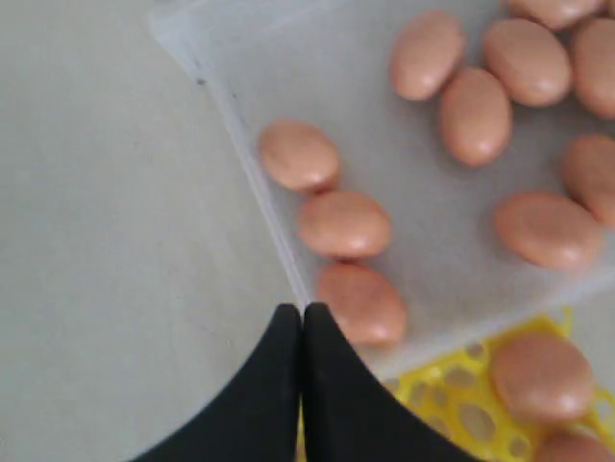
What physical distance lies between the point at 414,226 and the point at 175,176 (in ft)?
0.574

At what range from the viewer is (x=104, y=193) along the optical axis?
0.351 m

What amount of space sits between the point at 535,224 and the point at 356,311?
11.3cm

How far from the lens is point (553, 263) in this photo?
268 millimetres

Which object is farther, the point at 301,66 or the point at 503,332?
the point at 301,66

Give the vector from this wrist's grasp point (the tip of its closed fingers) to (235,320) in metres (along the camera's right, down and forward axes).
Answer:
(-0.048, 0.044, 0.207)

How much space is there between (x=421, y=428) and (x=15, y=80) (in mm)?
409

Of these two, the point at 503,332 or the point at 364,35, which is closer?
the point at 503,332

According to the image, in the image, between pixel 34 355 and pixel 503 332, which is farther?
pixel 34 355

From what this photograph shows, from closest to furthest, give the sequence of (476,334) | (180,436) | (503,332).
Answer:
(180,436) → (503,332) → (476,334)

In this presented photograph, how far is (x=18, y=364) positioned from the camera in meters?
0.339

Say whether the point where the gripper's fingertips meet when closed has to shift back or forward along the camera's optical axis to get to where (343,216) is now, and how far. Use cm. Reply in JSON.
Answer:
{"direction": "forward", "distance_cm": 16.4}

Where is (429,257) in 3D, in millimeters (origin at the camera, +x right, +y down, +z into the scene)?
(83, 31, 319)

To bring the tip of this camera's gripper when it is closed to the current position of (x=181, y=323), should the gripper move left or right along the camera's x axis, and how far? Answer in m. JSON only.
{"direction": "left", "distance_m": 0.086}

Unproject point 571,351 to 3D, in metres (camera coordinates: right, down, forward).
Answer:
(0.131, 0.069, 0.236)

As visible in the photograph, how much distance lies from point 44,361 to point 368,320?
234mm

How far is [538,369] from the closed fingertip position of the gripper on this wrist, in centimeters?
17.0

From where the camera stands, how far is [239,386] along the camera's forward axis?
3.14 inches

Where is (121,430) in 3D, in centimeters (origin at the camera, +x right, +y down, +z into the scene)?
(-12.4, 14.8, 32.3)

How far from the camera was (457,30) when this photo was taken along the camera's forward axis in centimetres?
29.2

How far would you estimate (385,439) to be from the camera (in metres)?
0.065

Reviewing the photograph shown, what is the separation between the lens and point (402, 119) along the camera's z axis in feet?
1.100

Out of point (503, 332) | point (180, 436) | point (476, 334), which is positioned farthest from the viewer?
point (476, 334)

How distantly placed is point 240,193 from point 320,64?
0.111 metres

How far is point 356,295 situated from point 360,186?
89mm

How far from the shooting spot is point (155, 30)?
30.3 cm

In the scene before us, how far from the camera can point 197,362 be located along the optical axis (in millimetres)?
325
